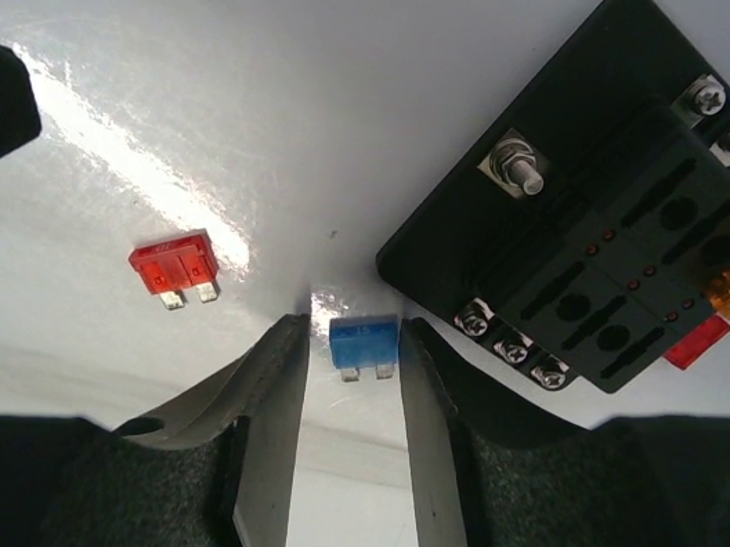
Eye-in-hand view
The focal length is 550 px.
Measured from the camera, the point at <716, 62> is 12.0 cm away.
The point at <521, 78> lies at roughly 12.0 cm from the camera.
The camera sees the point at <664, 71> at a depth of 11.6 cm.
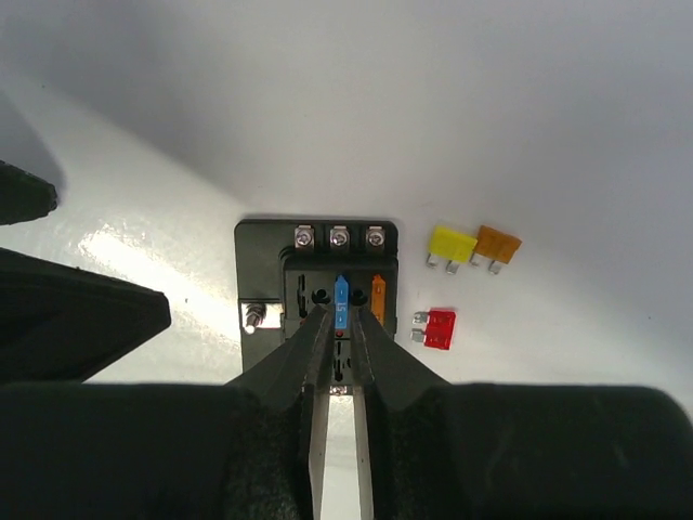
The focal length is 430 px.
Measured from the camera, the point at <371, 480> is 7.9 cm away.
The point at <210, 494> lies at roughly 3.3 cm from the camera.
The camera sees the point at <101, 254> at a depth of 18.8 cm.
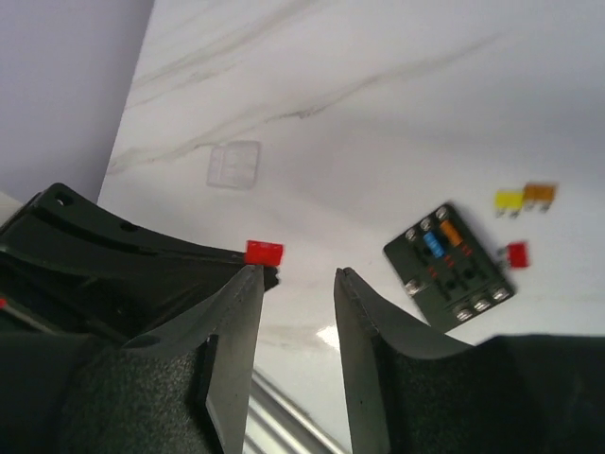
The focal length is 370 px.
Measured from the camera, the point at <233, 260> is 18.8 cm away.
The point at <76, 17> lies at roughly 55.7 cm from the camera.
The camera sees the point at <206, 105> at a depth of 49.3 cm.
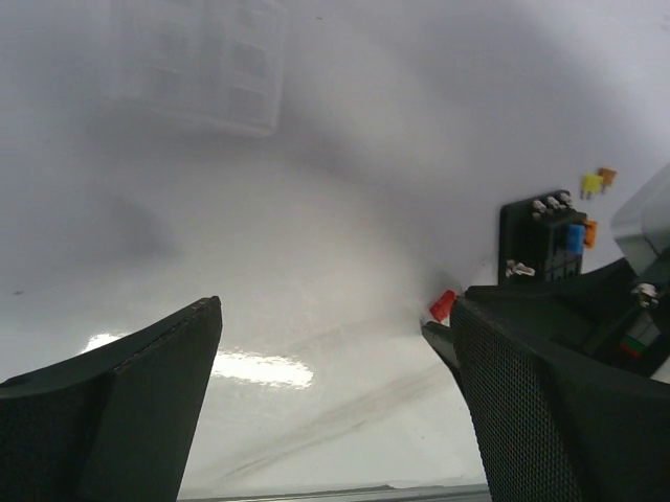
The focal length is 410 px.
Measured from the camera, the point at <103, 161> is 15.0 cm away.
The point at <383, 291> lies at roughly 23.3 cm from the camera.
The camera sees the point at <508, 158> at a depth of 26.0 cm.
